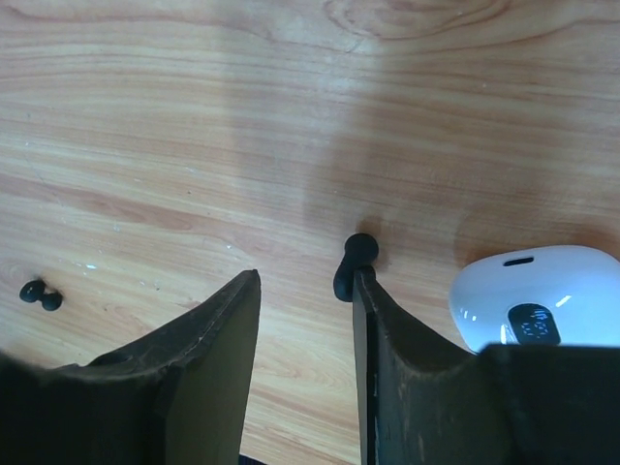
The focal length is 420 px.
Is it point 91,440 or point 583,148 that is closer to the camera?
point 91,440

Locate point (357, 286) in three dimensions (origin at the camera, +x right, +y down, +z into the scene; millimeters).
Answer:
(15, 16, 128)

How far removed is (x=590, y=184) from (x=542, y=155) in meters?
0.016

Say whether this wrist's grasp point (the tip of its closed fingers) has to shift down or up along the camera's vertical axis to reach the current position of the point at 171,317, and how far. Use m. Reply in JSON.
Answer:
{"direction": "down", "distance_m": 0.035}

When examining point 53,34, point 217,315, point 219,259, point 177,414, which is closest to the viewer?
point 177,414

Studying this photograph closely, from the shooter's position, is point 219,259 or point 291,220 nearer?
point 291,220

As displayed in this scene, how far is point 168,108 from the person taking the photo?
0.508 ft

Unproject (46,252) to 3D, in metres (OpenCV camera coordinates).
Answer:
(-0.168, 0.013, 0.266)

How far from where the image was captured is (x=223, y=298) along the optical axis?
0.114 meters

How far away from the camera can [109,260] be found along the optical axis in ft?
0.794

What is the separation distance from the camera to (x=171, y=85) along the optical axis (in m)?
0.147

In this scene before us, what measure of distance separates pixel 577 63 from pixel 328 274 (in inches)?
4.53

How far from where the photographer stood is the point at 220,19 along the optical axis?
126 mm

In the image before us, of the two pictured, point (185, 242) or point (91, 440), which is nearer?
point (91, 440)

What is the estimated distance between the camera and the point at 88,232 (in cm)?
23.1

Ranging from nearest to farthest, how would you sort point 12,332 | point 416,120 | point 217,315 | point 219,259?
point 217,315 < point 416,120 < point 219,259 < point 12,332

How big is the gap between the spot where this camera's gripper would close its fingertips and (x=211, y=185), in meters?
0.057

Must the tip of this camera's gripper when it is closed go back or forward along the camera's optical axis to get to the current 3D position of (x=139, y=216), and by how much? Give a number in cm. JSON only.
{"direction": "forward", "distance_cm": 5.4}

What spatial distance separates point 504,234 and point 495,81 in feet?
0.168

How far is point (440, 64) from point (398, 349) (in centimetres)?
7.7

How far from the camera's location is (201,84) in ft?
0.468

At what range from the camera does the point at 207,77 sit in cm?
14.0

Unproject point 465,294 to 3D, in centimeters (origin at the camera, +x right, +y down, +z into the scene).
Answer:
(5.1, 2.0, 13.5)

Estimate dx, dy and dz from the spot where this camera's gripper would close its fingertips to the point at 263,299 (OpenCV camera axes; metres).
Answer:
(-0.020, 0.016, 0.059)

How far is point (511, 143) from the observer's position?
11.6cm

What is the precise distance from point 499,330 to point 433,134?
0.065 m

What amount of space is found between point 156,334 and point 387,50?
0.093 m
